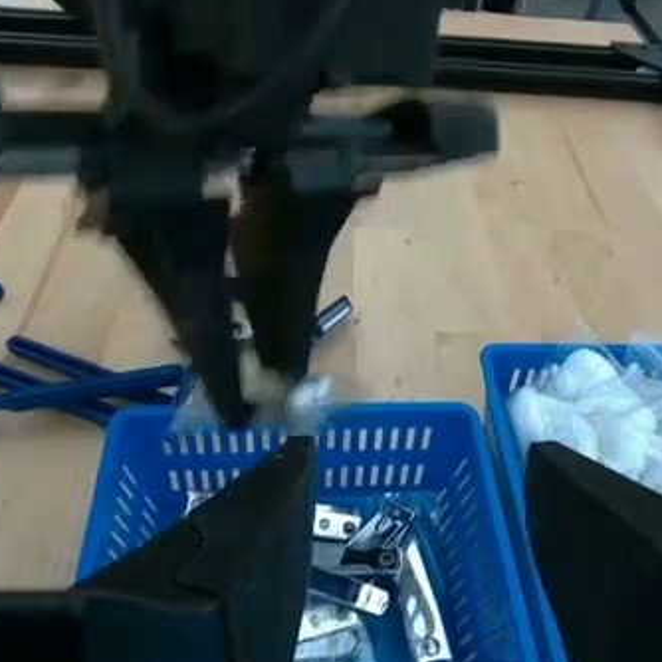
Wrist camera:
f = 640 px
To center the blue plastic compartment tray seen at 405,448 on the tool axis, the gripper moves 1.2 cm to the right and 8.5 cm down.
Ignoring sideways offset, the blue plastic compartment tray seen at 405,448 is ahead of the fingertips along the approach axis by 15.6 cm.
